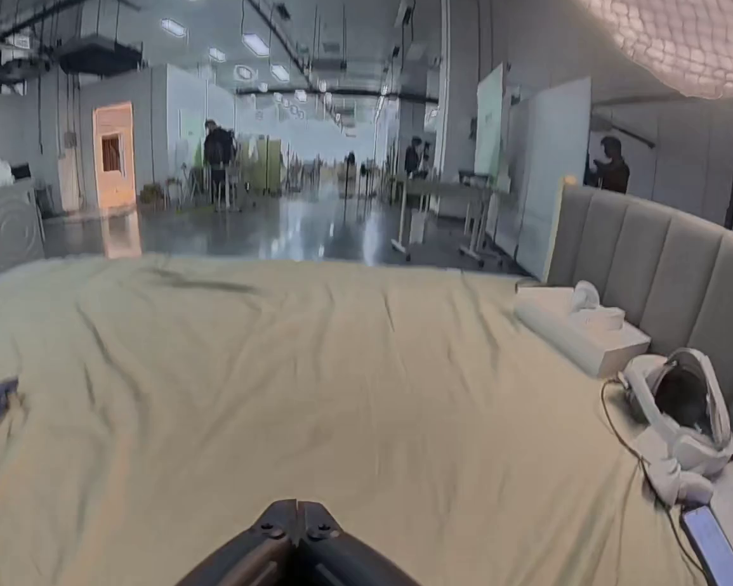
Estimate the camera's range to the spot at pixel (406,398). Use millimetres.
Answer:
495 millimetres
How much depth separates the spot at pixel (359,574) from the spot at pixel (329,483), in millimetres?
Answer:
269 millimetres
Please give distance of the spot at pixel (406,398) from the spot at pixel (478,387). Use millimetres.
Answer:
131 millimetres
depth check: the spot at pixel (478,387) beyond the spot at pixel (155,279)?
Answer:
No
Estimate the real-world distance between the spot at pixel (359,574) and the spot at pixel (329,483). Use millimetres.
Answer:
301 millimetres
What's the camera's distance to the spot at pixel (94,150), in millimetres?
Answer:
5694 millimetres
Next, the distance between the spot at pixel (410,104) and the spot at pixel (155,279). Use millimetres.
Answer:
7093 millimetres
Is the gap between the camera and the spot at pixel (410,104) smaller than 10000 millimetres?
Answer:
Yes
